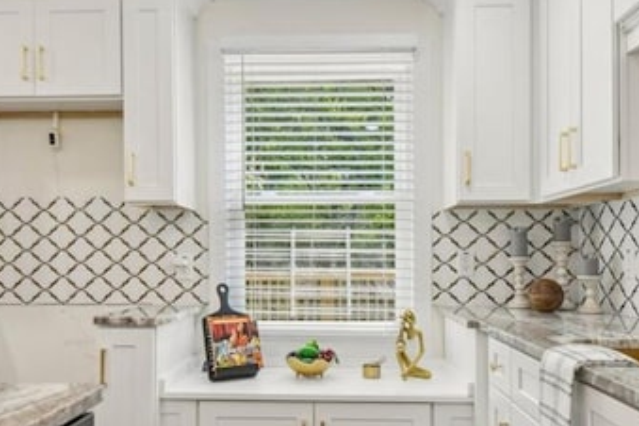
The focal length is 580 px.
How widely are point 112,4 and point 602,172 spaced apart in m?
2.22

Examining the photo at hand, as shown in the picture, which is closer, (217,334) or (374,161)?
(217,334)

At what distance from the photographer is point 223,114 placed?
10.2 ft

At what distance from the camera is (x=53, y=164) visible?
3.09m

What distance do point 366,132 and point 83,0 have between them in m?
1.47

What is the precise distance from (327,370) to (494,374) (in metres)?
0.87

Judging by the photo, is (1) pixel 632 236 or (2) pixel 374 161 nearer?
(1) pixel 632 236

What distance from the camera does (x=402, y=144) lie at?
3081mm

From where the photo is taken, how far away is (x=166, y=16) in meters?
2.75

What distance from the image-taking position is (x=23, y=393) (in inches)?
41.4

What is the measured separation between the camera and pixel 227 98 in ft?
10.3

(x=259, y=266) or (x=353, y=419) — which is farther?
(x=259, y=266)

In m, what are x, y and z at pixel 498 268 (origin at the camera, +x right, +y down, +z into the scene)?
(0.91, 0.29, 2.93)

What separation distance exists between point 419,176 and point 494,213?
428 mm

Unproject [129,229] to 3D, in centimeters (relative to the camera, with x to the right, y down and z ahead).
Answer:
(-99, 9, 303)

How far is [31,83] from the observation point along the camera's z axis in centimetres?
277

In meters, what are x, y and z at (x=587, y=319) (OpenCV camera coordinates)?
(1.07, 0.43, 2.29)

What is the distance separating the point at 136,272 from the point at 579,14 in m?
2.31

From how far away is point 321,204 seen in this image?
306 centimetres

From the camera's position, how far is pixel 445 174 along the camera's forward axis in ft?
9.50

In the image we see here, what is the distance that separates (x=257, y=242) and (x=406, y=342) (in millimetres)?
937
